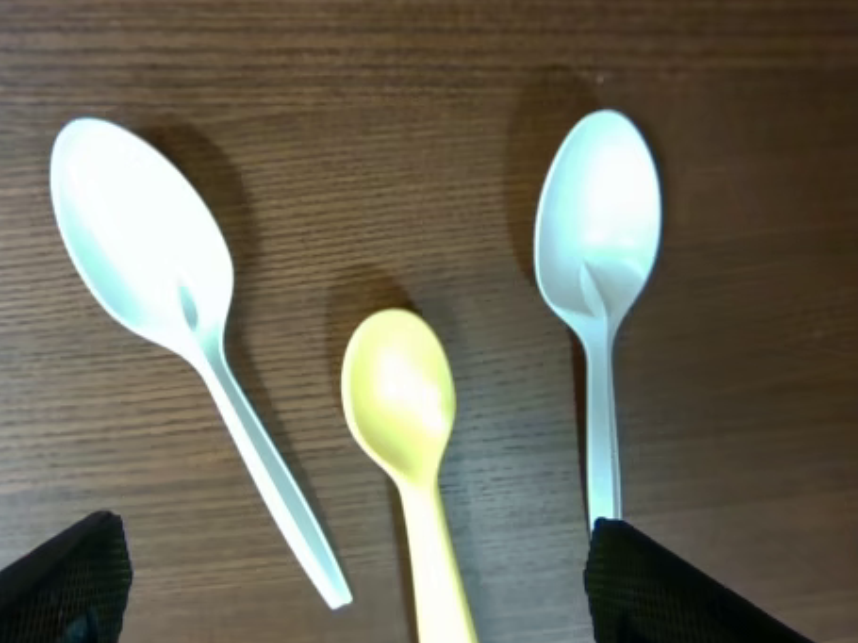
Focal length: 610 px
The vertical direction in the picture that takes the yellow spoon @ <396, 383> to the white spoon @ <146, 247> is up.
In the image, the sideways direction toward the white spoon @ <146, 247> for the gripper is left.
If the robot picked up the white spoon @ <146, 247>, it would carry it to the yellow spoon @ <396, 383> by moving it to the right in the frame.
